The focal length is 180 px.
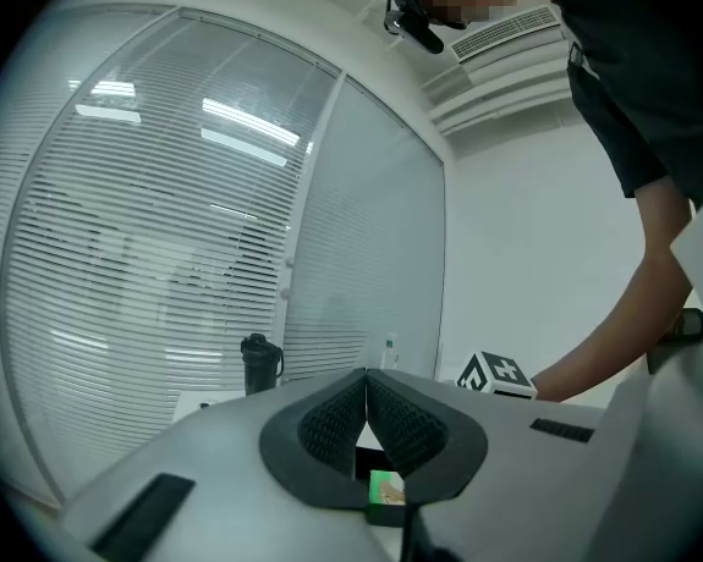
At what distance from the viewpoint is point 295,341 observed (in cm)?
64.2

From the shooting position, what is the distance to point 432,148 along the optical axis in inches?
51.99

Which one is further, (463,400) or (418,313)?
(418,313)

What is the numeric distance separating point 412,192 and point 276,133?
0.868m

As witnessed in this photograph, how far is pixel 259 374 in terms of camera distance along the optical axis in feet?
1.214

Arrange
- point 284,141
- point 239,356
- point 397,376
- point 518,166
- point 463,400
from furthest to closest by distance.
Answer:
point 518,166, point 284,141, point 239,356, point 397,376, point 463,400

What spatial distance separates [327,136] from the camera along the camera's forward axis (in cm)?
74.5

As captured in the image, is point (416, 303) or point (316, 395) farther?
point (416, 303)

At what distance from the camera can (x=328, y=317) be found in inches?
28.63

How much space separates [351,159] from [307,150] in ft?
0.775

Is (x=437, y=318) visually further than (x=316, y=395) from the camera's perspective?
Yes

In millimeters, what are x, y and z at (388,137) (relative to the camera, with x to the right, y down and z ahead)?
(222, -935, 1006)

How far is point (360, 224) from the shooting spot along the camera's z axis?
2.756 ft

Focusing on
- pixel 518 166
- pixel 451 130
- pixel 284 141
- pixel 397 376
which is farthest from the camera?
pixel 451 130

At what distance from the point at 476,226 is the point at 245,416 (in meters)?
1.723

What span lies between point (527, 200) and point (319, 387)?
1.761 m

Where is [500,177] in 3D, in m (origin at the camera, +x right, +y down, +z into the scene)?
(1.265, -0.909, 1.181)

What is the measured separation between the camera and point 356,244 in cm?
82.5

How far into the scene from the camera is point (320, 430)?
65mm

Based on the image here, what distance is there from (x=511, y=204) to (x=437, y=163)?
2.413 ft

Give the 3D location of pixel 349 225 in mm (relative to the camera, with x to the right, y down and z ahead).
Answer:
(-13, -249, 805)

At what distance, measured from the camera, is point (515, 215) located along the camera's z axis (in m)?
1.061

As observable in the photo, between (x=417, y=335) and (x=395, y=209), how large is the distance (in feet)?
2.548
